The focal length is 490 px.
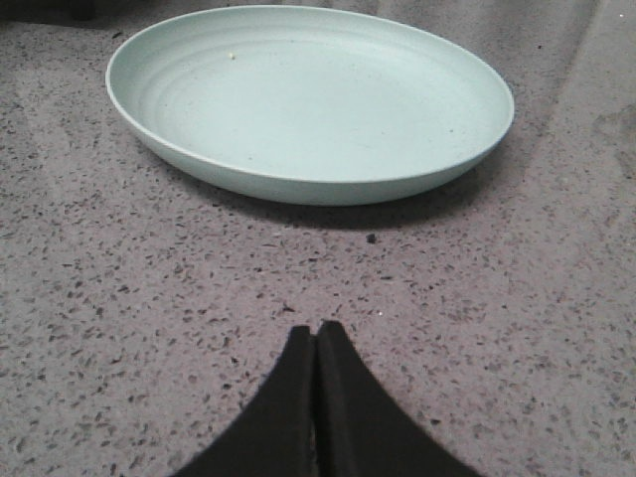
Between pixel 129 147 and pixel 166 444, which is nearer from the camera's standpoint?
pixel 166 444

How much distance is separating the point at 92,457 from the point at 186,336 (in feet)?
0.135

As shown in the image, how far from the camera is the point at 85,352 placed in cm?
14.7

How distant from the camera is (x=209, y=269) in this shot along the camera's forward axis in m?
0.177

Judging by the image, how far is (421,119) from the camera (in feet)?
0.897

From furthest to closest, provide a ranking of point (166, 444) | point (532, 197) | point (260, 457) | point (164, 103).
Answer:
point (164, 103), point (532, 197), point (166, 444), point (260, 457)

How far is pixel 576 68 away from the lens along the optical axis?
36.6 centimetres

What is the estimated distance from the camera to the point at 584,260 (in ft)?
0.654

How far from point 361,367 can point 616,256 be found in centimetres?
16.2

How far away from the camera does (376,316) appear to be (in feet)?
0.549

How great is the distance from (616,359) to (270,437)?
142 mm

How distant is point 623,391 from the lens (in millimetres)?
154

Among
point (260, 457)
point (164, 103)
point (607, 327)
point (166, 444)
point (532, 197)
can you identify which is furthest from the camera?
point (164, 103)

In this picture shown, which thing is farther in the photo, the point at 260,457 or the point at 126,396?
the point at 126,396

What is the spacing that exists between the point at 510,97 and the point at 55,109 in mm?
229

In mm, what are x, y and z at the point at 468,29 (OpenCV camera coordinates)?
(129, -166, 413)

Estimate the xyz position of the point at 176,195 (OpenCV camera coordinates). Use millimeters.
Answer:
(-59, -13, 207)

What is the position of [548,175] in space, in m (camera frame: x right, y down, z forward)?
(0.117, -0.026, 0.247)

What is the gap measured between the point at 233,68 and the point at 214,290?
17.8 cm

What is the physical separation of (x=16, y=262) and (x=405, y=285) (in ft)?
0.450

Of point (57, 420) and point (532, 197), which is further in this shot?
point (532, 197)

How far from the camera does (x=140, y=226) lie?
190 millimetres

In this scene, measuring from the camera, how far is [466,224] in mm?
210
